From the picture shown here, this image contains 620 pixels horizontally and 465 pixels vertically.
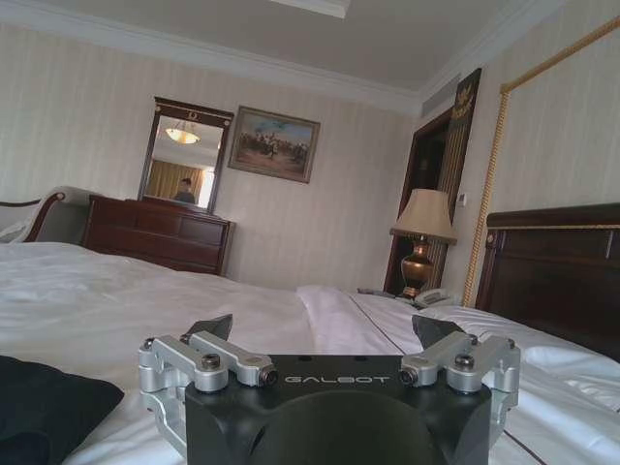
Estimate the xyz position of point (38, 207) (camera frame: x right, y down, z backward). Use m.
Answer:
(-1.998, -0.207, -2.806)

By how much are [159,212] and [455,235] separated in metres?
2.305

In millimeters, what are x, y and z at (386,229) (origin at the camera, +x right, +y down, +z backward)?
(811, -64, -3828)

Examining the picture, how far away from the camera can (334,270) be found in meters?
3.785

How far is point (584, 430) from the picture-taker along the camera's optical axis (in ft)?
1.547

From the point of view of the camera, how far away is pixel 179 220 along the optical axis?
10.383 ft

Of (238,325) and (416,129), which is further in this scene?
(416,129)

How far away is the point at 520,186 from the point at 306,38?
215.3 cm

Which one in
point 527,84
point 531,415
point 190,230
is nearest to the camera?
point 531,415

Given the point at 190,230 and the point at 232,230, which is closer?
the point at 190,230

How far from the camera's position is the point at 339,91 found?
12.293ft

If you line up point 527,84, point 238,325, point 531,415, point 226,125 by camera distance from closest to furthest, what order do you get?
point 531,415, point 238,325, point 527,84, point 226,125

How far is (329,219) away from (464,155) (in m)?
1.485

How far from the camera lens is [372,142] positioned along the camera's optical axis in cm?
379.6

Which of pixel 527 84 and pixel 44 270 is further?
pixel 527 84

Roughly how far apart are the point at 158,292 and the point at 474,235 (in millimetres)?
1878

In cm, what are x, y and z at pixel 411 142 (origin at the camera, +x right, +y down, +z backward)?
(106.5, -93.5, -381.8)

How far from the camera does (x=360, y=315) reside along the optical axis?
1108mm

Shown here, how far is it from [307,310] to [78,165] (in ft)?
10.622

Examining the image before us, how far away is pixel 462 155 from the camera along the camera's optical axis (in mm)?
2649

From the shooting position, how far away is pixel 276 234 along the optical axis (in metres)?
3.725

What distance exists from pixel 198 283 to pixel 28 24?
3.673 meters

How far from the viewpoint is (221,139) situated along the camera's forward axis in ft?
11.878
